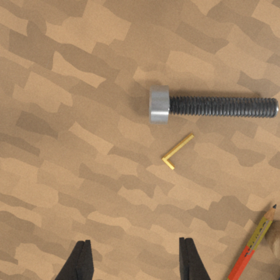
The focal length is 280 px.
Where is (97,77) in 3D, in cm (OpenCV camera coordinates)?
(-3.4, -5.0, 22.8)

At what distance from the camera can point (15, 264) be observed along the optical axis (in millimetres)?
295

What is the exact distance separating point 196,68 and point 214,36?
0.089 feet

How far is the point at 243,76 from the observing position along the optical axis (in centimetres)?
22.2

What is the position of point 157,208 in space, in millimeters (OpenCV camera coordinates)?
(17, 65, 265)

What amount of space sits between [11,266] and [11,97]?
0.181 m

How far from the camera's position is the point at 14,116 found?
0.243m

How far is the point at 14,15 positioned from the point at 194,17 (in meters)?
0.137

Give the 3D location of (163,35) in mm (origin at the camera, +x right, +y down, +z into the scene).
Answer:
(18, -81, 215)

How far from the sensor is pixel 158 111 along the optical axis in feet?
0.668

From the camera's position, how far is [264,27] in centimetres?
21.0

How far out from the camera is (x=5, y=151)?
253 mm

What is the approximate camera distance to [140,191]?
10.24 inches

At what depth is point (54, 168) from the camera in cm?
25.7

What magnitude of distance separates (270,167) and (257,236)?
6.9 centimetres

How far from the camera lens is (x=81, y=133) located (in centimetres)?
24.4
